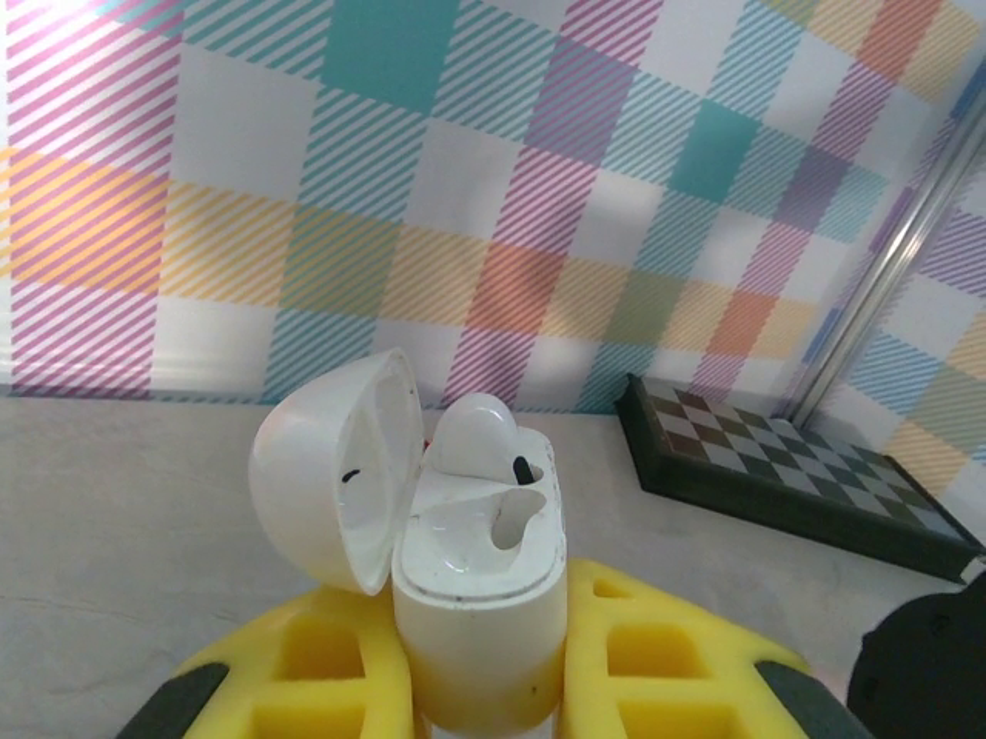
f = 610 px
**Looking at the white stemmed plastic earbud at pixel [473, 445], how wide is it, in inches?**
Around 0.5in across.

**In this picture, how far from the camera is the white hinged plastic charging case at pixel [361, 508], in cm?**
Estimated at 7.0cm.

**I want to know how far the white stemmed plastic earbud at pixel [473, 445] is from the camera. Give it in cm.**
About 8.5cm from the camera.

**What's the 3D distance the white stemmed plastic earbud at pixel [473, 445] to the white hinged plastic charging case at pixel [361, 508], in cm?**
It comes to 2.0cm.

